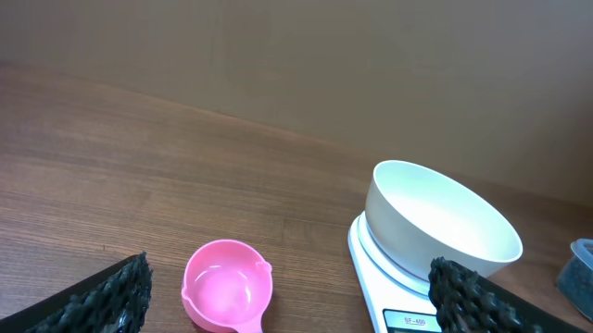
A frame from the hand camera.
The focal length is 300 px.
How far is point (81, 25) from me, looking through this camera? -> 499 millimetres
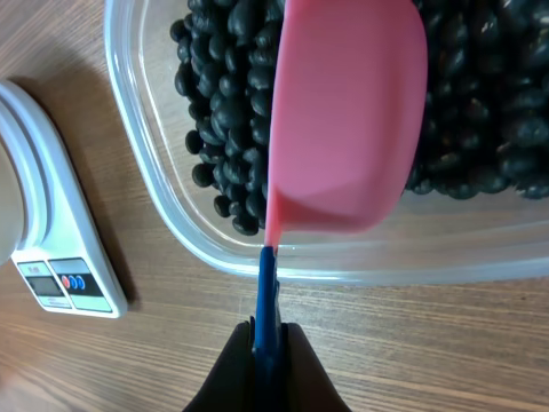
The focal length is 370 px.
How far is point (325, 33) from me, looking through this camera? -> 92 millimetres
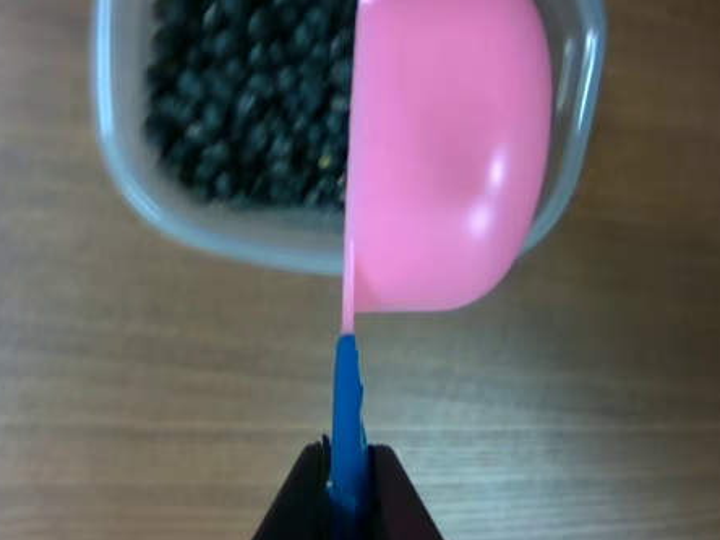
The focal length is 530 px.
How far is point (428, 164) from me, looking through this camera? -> 90 millimetres
